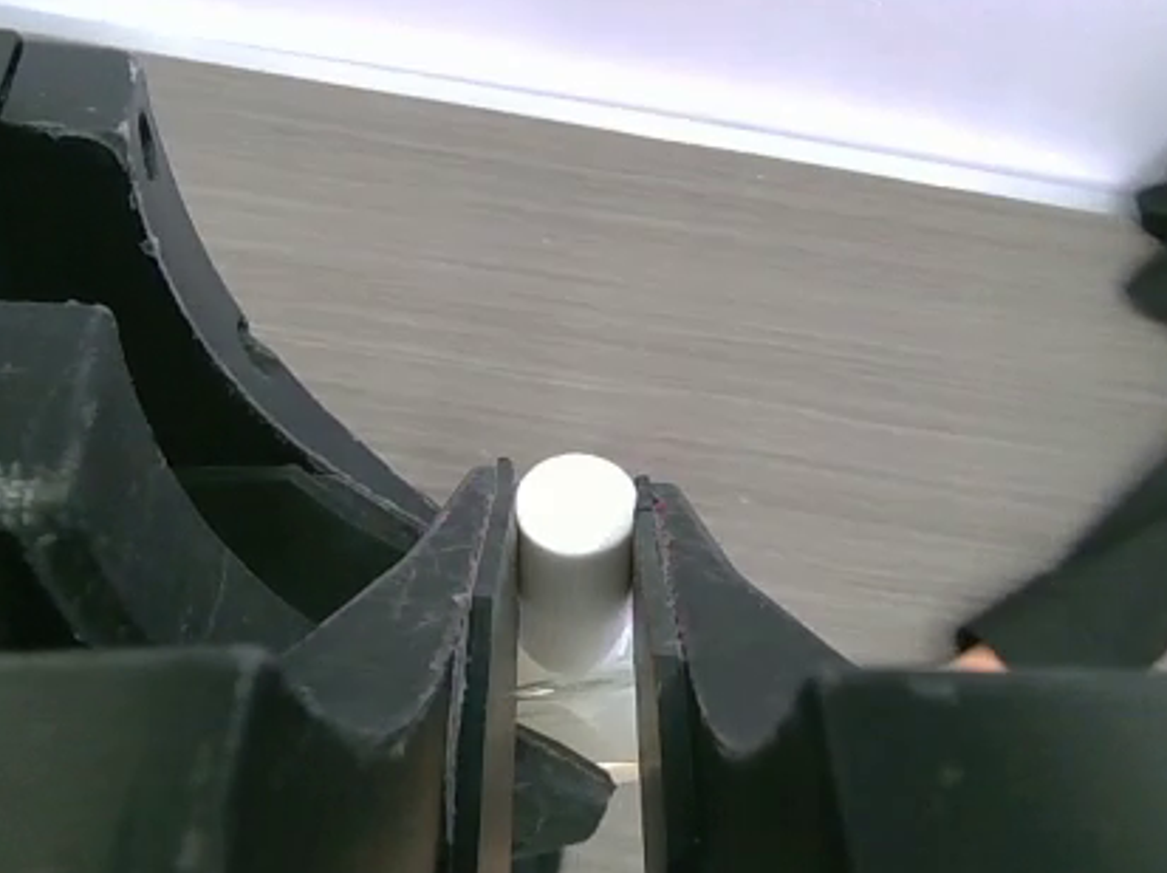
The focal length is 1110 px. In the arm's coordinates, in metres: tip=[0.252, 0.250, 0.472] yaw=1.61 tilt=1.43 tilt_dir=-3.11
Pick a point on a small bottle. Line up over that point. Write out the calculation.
Small bottle: pixel (577, 498)
Spot straight below the gripper: (582, 510)
Gap right in the picture ~ -0.001 m
Gap up in the picture ~ -0.003 m
Picture right, in the arm's axes = (cos(yaw), sin(yaw)) = (cos(1.61), sin(1.61)) = (-0.039, 0.999)
Picture up, in the arm's axes = (-sin(yaw), cos(yaw)) = (-0.999, -0.039)
Move = gap right * picture right + gap up * picture up = -0.001 * (-0.039, 0.999) + (-0.003) * (-0.999, -0.039) = (0.003, -0.001) m
Target = tip + move = (0.252, 0.250) + (0.003, -0.001) = (0.255, 0.249) m
Length of the move = sqrt(0.003**2 + (-0.001)**2) = 0.003 m
Lined up before moving (within 0.02 m)? 0.003 < 0.02, so yes
